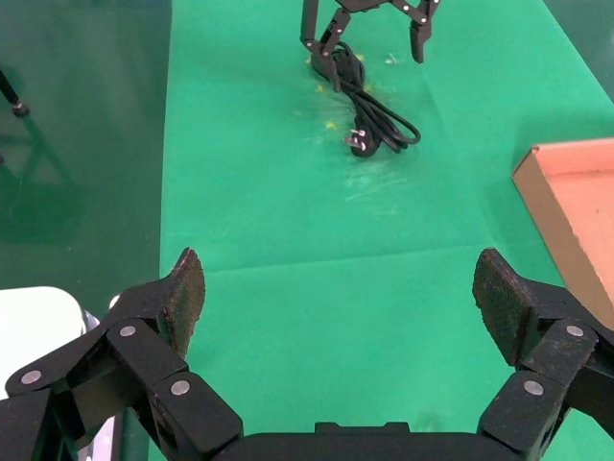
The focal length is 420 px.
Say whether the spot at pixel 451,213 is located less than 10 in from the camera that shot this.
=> No
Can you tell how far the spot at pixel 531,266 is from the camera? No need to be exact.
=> About 17 in
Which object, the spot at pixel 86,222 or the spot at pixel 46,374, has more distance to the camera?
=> The spot at pixel 86,222
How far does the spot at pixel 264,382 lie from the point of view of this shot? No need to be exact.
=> About 13 in
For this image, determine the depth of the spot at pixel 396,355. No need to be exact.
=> About 14 in
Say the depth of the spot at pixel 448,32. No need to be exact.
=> About 25 in
